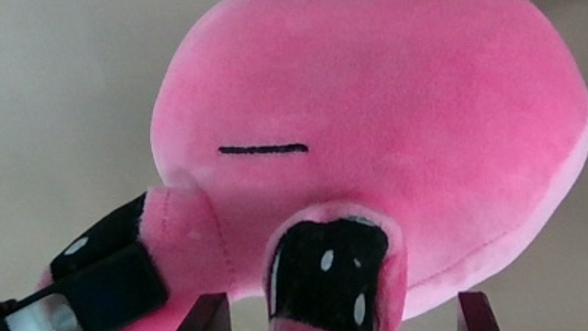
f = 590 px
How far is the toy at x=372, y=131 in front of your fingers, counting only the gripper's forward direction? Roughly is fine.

3 cm

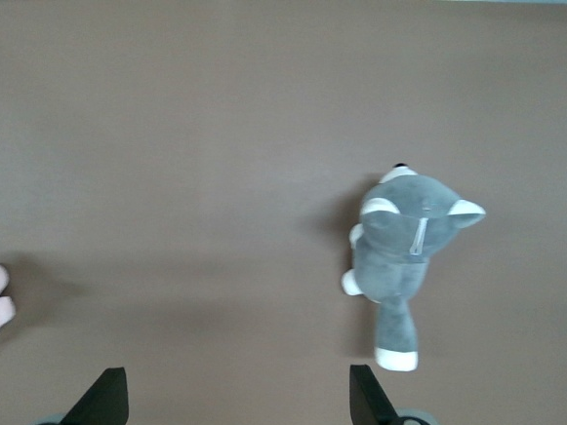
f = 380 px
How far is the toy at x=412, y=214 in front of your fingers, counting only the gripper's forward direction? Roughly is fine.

27 cm

